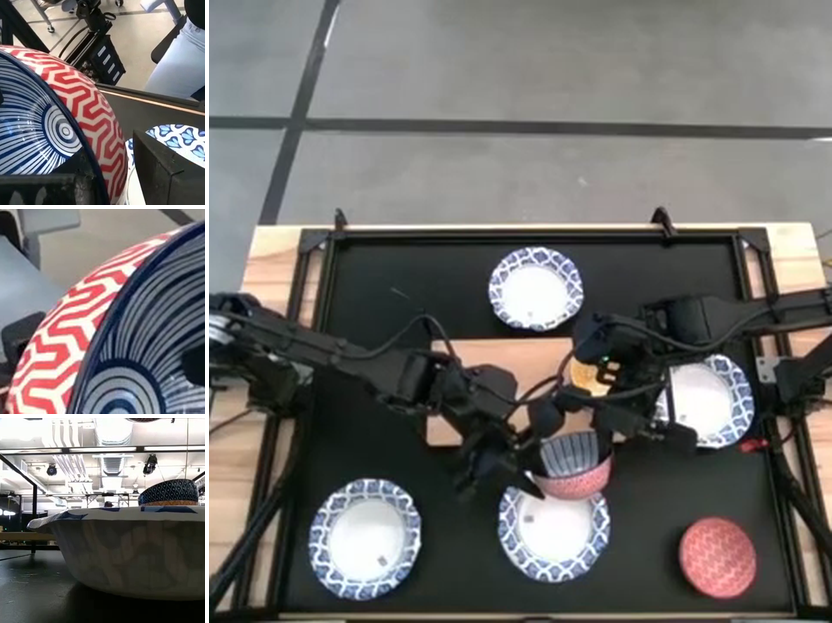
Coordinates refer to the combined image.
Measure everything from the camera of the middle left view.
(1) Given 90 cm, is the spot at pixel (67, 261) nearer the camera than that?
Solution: No
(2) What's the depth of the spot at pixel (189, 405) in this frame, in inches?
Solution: Roughly 6.5 in
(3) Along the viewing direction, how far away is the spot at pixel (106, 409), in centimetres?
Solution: Roughly 14.5 cm
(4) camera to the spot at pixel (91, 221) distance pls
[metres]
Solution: Roughly 1.825 m
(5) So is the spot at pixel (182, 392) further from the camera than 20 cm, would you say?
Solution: No
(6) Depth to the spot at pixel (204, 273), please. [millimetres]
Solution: Roughly 142 mm
